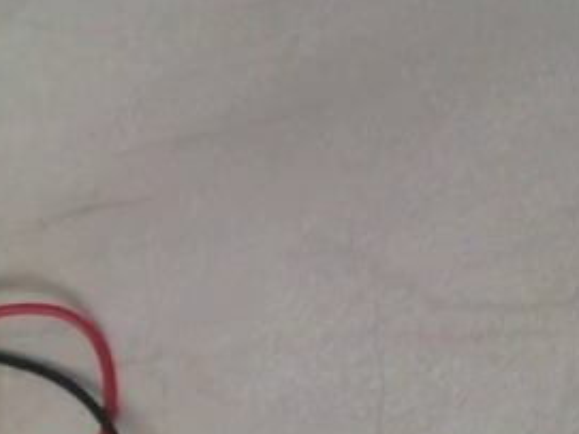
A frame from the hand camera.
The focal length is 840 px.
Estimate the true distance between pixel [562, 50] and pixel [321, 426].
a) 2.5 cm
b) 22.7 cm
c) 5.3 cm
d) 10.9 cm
d
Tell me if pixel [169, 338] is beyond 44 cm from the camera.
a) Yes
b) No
b
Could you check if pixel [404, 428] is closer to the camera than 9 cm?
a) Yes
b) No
b
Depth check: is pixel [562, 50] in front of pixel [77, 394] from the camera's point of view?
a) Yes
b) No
a
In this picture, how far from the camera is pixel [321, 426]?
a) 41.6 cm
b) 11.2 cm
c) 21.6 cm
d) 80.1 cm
c
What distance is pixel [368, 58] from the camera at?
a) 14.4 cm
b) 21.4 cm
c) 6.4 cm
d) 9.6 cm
b
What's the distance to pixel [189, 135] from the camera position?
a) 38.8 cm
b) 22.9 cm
b
